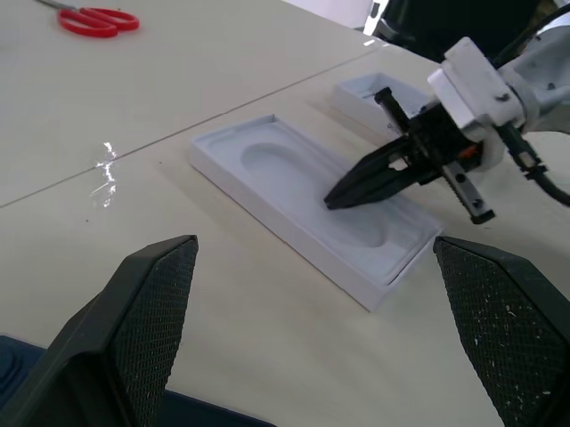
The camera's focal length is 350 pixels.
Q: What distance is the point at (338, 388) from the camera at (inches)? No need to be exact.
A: Somewhere near 7 in.
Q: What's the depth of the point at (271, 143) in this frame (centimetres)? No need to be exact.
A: The camera is 31 cm from the point at (271, 143).
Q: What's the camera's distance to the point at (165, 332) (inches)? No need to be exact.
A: 3 in from the camera.
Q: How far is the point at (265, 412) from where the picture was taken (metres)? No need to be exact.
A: Depth: 0.17 m.
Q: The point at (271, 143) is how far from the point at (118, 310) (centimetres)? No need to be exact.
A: Estimated: 26 cm.
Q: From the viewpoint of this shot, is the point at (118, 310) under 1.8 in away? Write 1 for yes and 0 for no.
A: 0
